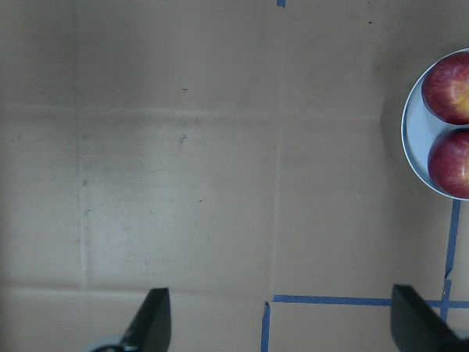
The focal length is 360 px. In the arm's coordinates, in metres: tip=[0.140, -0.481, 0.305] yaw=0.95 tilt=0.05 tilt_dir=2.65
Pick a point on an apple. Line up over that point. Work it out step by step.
Apple: at (461, 88)
Spot straight below the gripper: (263, 195)
Offset right in the picture ≈ 0.207 m
Offset up in the picture ≈ 0.120 m
Picture right, in the arm's axes = (cos(yaw), sin(yaw)) = (cos(0.95), sin(0.95)) = (0.582, 0.813)
Picture up, in the arm's axes = (-sin(yaw), cos(yaw)) = (-0.813, 0.582)
Move = offset right × picture right + offset up × picture up = 0.207 × (0.582, 0.813) + 0.120 × (-0.813, 0.582) = (0.023, 0.238) m
Goal = tip + move = (0.140, -0.481) + (0.023, 0.238) = (0.163, -0.243) m
Distance to move = √(0.023² + 0.238²) = 0.239 m
Lined up already (within 0.02 m)? 0.239 ≥ 0.02, so no
